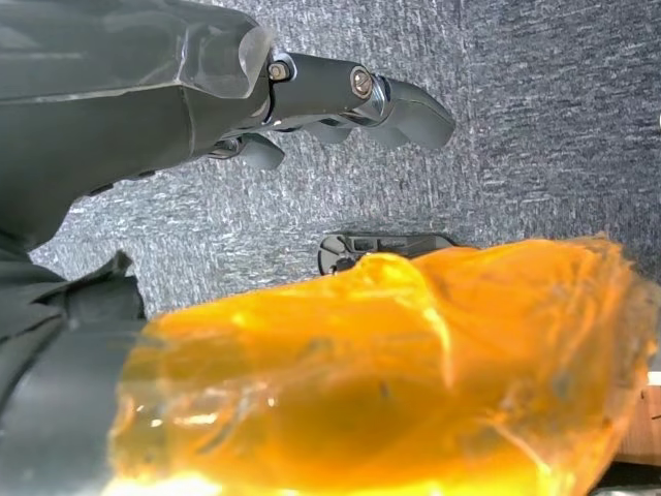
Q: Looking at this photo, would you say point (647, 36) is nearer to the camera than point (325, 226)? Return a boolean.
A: True
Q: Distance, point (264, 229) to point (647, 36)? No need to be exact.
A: 61 centimetres.
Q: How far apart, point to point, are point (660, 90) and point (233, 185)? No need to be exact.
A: 64 centimetres.
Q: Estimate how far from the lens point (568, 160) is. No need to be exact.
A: 58 centimetres.
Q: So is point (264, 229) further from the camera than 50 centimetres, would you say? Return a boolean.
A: True
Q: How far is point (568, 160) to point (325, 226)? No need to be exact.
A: 37 centimetres.
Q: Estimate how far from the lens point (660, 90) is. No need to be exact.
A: 52 centimetres.
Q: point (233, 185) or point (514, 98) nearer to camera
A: Point (514, 98).
